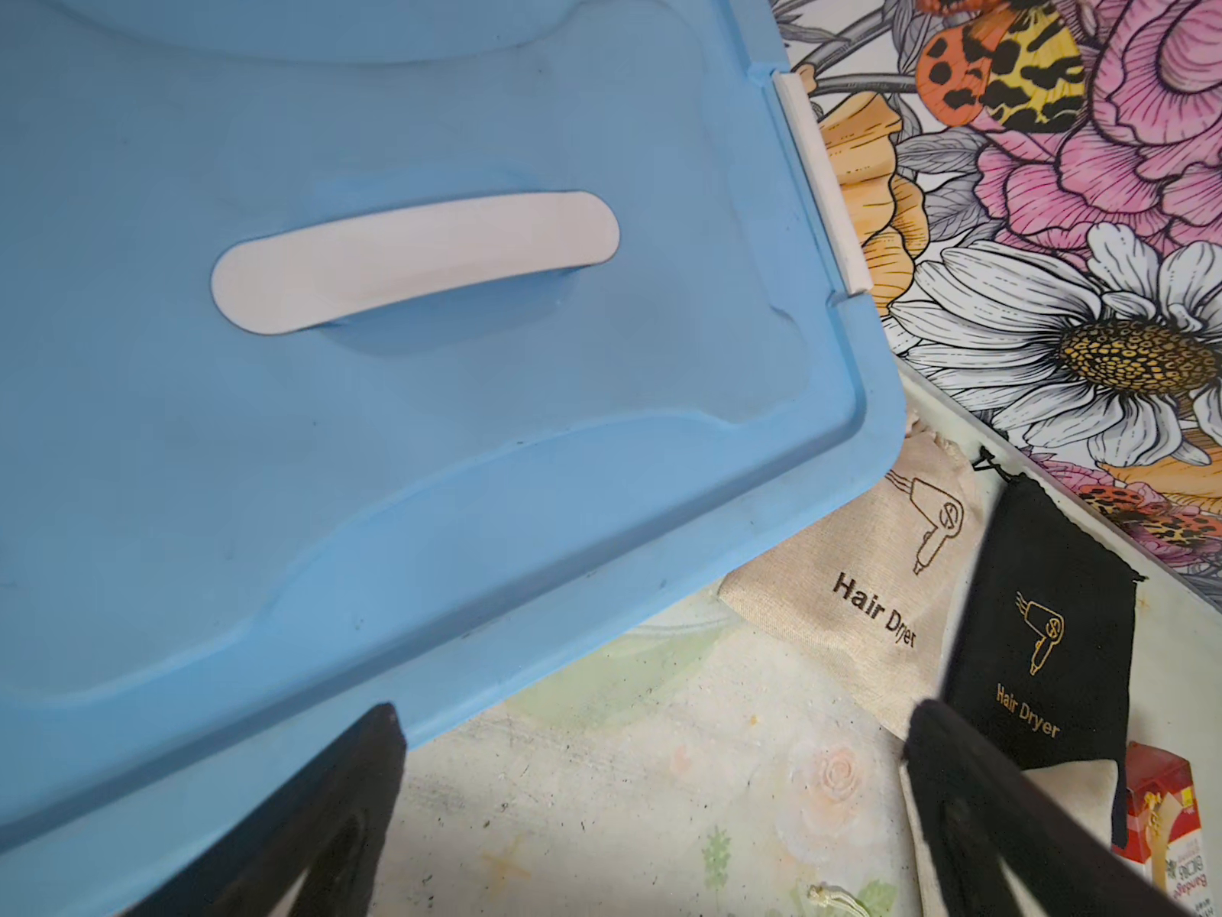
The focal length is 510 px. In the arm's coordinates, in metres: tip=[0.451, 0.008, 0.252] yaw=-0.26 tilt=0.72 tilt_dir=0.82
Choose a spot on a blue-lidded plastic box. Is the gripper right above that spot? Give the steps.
Blue-lidded plastic box: at (263, 533)
Spot straight below the gripper: (580, 656)
Error right in the image ~ -0.081 m
Error up in the image ~ 0.034 m
Image right, in the arm's axes = (cos(yaw), sin(yaw)) = (cos(-0.26), sin(-0.26)) = (0.966, -0.257)
Image up, in the arm's axes = (-sin(yaw), cos(yaw)) = (0.257, 0.966)
Move = error right * image right + error up * image up = -0.081 * (0.966, -0.257) + 0.034 * (0.257, 0.966) = (-0.070, 0.054) m
Target = tip + move = (0.451, 0.008) + (-0.070, 0.054) = (0.381, 0.062) m
Length of the move = sqrt((-0.070)**2 + 0.054**2) = 0.088 m
Lined up (within 0.02 m)? 0.088 >= 0.02, so no
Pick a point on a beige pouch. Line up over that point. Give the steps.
Beige pouch: at (854, 590)
Spot straight below the gripper: (580, 656)
Error right in the image ~ 0.209 m
Error up in the image ~ -0.002 m
Image right, in the arm's axes = (cos(yaw), sin(yaw)) = (cos(-0.26), sin(-0.26)) = (0.966, -0.257)
Image up, in the arm's axes = (-sin(yaw), cos(yaw)) = (0.257, 0.966)
Move = error right * image right + error up * image up = 0.209 * (0.966, -0.257) + (-0.002) * (0.257, 0.966) = (0.201, -0.056) m
Target = tip + move = (0.451, 0.008) + (0.201, -0.056) = (0.652, -0.048) m
Length of the move = sqrt(0.201**2 + (-0.056)**2) = 0.209 m
Already lined up (within 0.02 m)? 0.209 >= 0.02, so no
